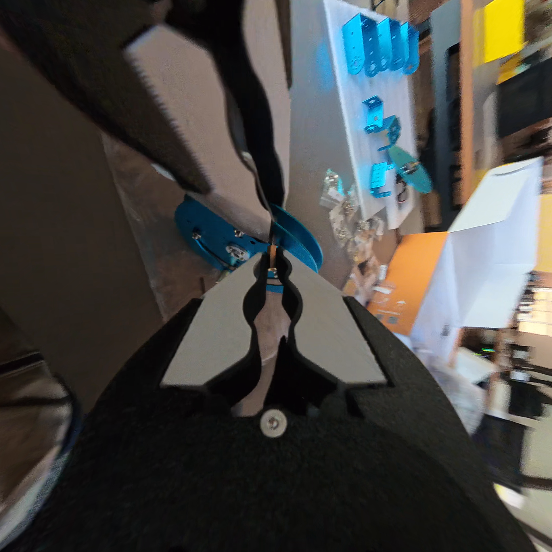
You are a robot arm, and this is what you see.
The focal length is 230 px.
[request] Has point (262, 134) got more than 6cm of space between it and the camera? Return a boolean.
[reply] true
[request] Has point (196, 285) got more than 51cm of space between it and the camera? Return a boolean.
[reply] false
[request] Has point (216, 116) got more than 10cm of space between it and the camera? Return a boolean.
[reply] false
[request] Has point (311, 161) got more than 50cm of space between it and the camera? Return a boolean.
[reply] false
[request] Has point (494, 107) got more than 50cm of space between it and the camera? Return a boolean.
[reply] true
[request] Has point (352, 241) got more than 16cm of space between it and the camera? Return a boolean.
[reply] true
